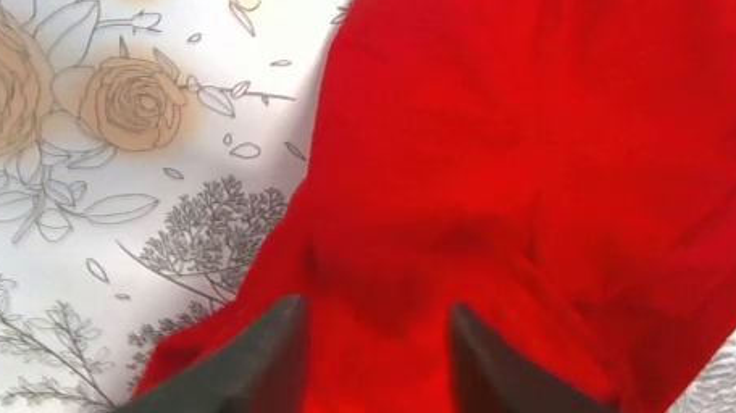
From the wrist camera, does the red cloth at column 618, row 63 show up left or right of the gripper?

Right

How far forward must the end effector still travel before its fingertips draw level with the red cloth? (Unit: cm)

9.8 cm

